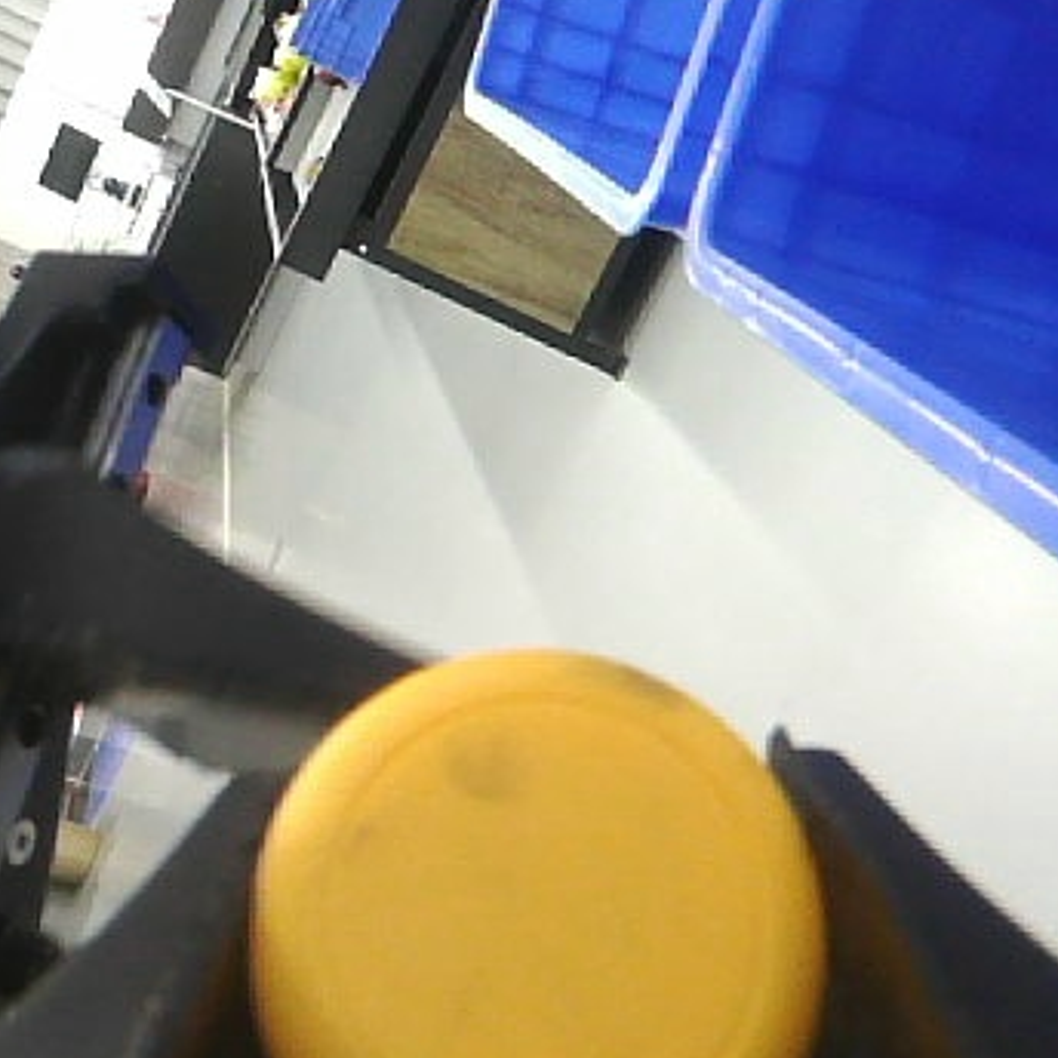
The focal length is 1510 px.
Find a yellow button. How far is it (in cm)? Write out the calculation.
Location: (539, 933)
Opposite edges: (253, 942), (822, 942)
Size in the image = 822 - 253 = 569 px
Actual size ≈ 3.6 cm
Distance from the camera = focal length * actual size / size in the image = 1510 * 3.6 / 569 = 9.6 cm
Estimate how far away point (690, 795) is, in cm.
10.2
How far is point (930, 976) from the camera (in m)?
0.08
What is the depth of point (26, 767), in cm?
18.4
